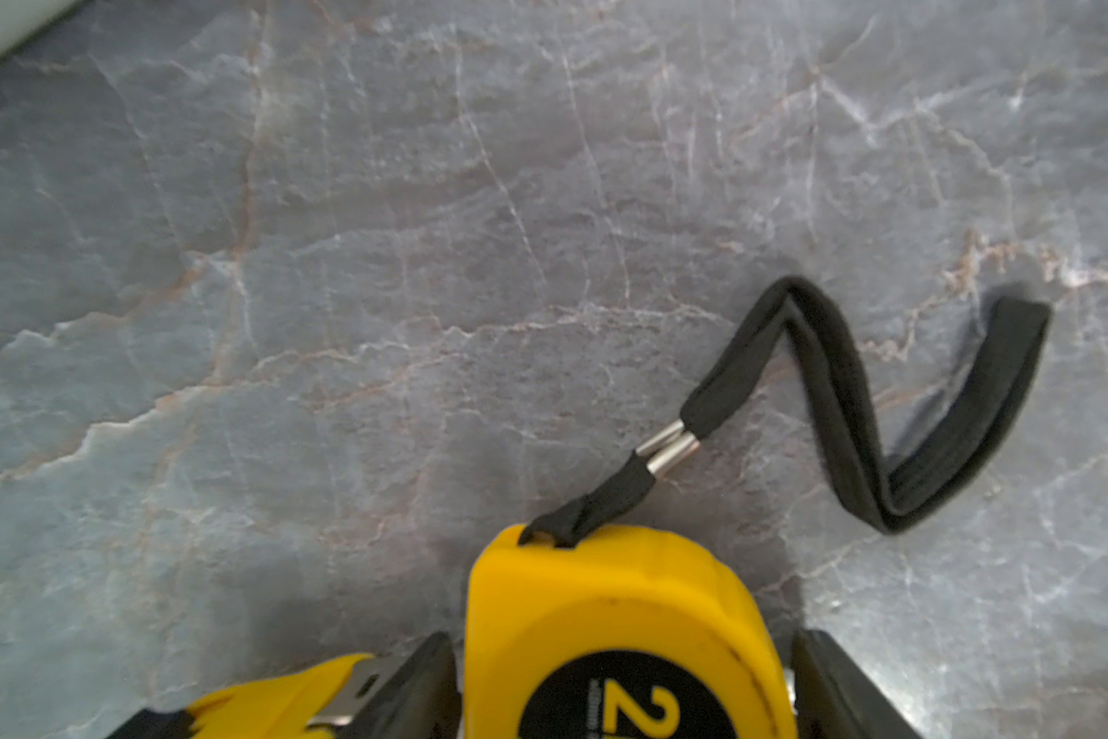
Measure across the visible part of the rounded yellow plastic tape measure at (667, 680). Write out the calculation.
True size ≈ 5.0 cm
Edge pixels: (464, 680), (784, 680)
Size in pixels = 784 - 464 = 320 px
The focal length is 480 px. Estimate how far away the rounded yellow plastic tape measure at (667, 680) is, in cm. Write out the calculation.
Distance = focal length · true size / size in pixels = 480 · 5.0 / 320 = 7.5 cm
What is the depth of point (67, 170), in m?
0.09
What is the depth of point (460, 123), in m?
0.09
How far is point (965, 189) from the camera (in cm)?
8.6
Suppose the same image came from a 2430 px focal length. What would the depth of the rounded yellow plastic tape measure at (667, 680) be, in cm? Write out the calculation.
Distance = focal length · true size / size in pixels = 2430 · 5.0 / 320 = 38.0 cm
